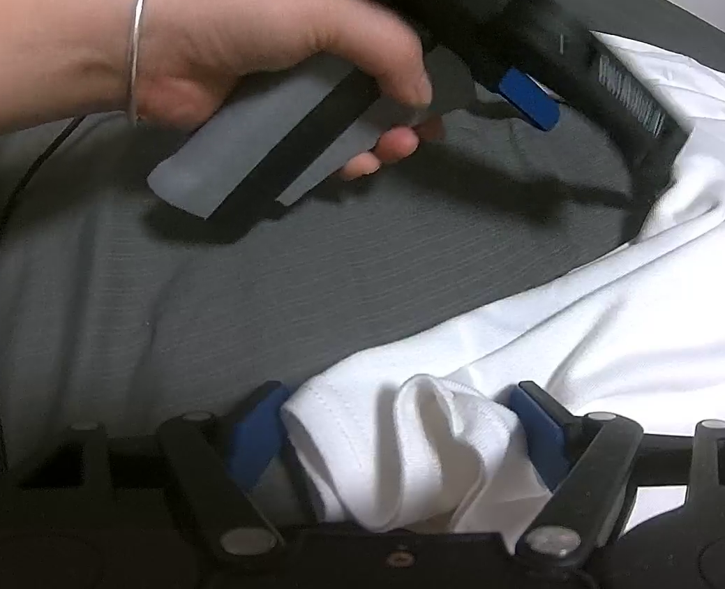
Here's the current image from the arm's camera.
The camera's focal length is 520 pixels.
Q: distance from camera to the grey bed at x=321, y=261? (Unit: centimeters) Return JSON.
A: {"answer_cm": 20.0}
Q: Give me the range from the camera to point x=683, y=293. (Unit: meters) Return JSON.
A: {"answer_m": 0.190}
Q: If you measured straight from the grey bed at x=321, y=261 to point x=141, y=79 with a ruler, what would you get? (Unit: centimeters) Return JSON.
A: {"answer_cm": 9.5}
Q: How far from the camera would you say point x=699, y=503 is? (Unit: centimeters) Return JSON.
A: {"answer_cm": 5.9}
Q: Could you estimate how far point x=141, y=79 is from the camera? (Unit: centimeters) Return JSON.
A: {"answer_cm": 14.2}
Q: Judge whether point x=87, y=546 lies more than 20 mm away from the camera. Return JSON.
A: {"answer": true}
